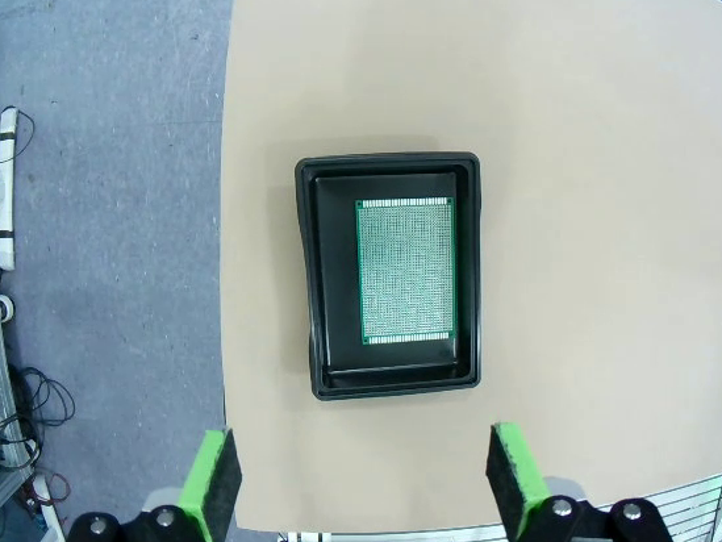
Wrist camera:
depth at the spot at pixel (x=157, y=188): 3.9 ft
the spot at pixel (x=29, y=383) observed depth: 4.1 ft
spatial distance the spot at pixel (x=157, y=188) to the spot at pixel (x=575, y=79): 3.7 ft
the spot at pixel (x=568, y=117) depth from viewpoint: 1.2 ft
